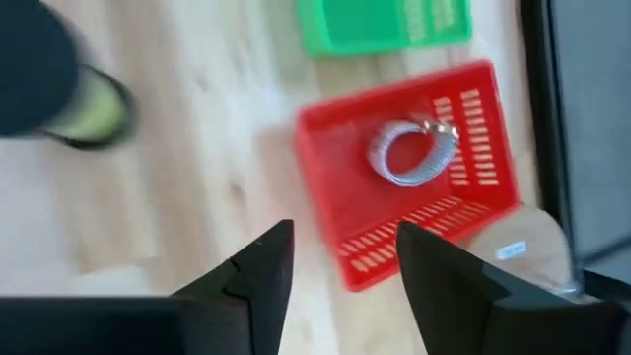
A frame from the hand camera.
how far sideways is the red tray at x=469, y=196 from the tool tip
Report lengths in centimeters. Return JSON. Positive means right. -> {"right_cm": 11.7}
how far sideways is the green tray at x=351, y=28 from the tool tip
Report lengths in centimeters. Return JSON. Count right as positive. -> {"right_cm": 1.7}
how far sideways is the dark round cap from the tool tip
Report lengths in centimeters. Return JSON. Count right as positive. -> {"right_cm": -9.8}
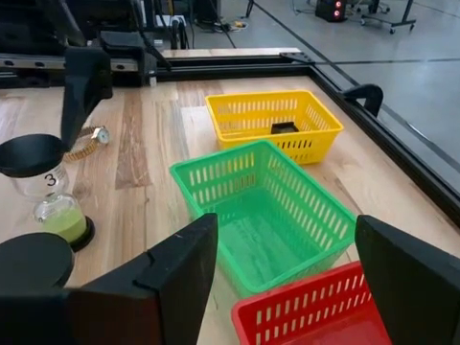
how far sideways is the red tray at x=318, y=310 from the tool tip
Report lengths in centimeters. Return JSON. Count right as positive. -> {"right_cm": 3.4}
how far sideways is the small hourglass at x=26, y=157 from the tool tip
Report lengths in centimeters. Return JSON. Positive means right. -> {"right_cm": -17.9}
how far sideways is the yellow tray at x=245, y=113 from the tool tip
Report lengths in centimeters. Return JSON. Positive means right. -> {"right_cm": -2.8}
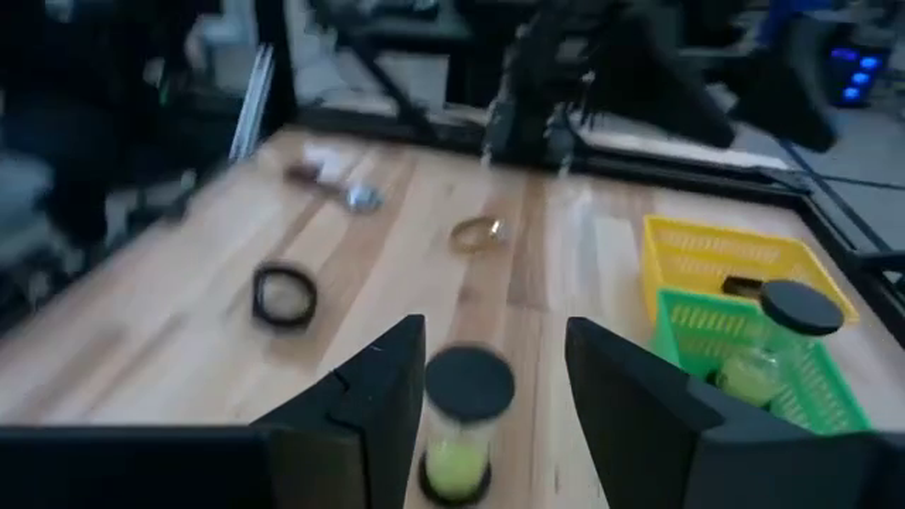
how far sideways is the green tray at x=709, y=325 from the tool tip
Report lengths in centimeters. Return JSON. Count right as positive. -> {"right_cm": 19.3}
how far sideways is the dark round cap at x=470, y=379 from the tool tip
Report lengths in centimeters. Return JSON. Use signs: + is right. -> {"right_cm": -0.2}
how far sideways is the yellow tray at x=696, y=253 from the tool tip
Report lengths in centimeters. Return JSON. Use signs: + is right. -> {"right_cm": 23.1}
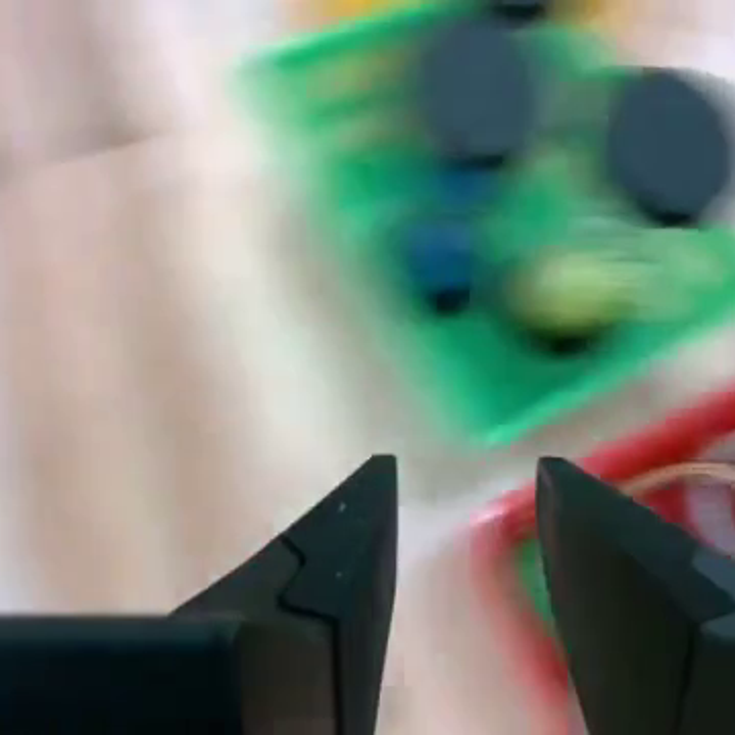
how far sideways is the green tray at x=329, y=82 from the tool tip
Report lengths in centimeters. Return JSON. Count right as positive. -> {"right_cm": -3.8}
